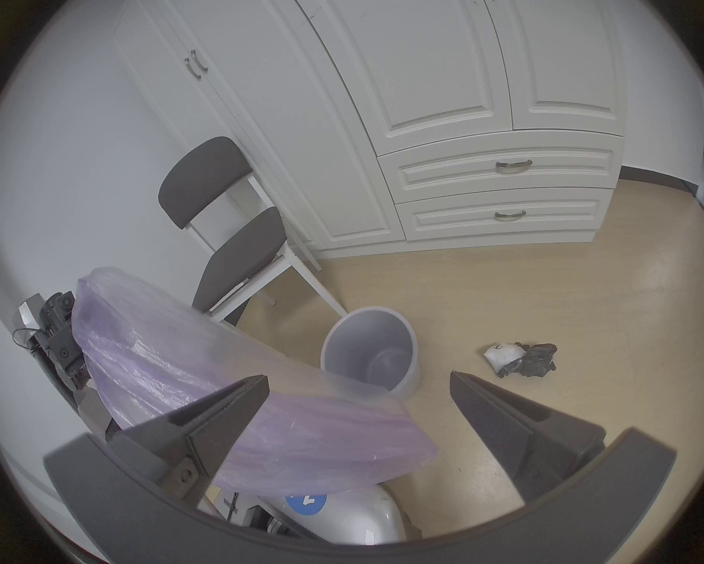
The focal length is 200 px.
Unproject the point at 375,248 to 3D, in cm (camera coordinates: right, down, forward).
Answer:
(10.9, -15.6, 91.5)

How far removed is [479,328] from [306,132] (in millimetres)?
819

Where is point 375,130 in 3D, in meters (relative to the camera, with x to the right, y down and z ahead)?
(0.066, -0.430, 0.474)

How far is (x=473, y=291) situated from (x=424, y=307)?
0.183 meters

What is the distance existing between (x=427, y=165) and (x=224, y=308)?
74.8 centimetres

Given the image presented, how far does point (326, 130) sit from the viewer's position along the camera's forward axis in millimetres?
507

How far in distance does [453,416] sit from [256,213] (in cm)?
113.3

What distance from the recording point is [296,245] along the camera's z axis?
104.9cm

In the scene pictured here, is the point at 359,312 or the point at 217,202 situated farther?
the point at 217,202

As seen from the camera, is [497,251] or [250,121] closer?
[250,121]

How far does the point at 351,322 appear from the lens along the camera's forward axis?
0.508m

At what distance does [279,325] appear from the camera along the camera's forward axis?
945 millimetres

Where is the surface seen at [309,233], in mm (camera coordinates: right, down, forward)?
(-205, -234, 939)

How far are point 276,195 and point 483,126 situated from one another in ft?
2.589

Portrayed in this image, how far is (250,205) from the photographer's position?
864 millimetres

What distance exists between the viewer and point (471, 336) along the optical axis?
54.3cm

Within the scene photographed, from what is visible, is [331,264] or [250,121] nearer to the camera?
[250,121]

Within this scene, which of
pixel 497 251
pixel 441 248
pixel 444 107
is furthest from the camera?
pixel 441 248

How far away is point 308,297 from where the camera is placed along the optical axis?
3.194 feet

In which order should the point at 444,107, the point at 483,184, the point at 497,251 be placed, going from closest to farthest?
the point at 444,107 < the point at 483,184 < the point at 497,251

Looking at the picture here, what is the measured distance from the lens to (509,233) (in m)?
0.603

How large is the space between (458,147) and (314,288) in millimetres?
605

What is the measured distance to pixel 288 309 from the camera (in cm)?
98.6
